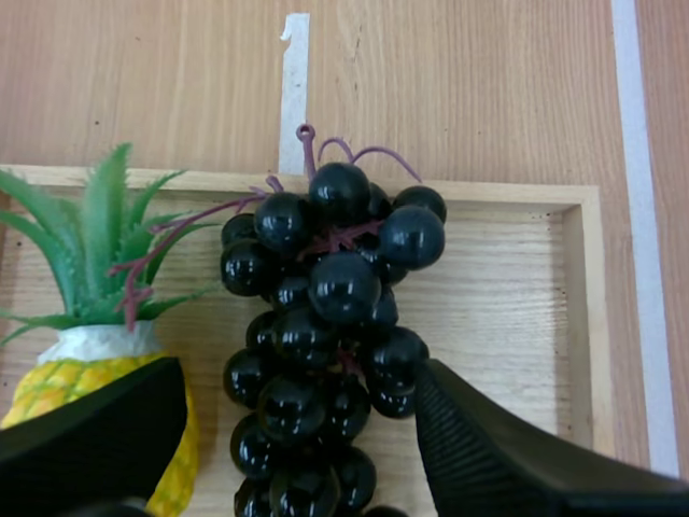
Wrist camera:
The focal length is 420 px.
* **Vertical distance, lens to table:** 18.8 cm
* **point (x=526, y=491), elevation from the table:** 12.7 cm
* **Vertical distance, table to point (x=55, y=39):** 0.0 cm
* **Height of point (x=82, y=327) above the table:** 5.7 cm
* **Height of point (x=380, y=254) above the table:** 5.4 cm
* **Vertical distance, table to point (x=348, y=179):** 5.8 cm
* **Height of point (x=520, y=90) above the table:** 0.0 cm
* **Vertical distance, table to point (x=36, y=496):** 12.0 cm
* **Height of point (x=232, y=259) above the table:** 4.5 cm
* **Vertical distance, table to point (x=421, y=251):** 5.9 cm
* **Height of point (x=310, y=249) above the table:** 4.7 cm
